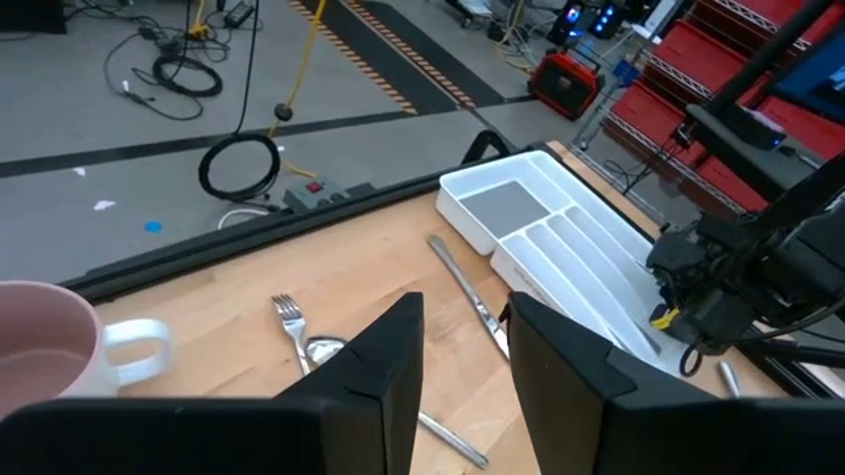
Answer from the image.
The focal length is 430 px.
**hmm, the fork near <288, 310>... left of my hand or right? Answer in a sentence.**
Compared with the jaws, the fork near <288, 310> is off to the left.

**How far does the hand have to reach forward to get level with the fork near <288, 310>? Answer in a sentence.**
Moving straight along its axis, the tool tip reaches the level of the fork near <288, 310> after 271 millimeters.

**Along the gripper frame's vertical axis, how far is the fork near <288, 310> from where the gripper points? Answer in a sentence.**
The TCP, moving up or down in the gripper frame to center on the fork near <288, 310>, needs to go 150 millimeters down.

